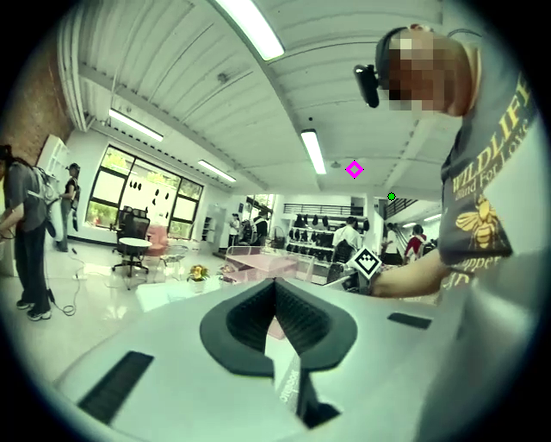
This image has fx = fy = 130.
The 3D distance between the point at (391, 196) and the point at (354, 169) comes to 1.54 metres.
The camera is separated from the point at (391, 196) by 2.94 metres.
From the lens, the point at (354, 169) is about 2.70 metres away.
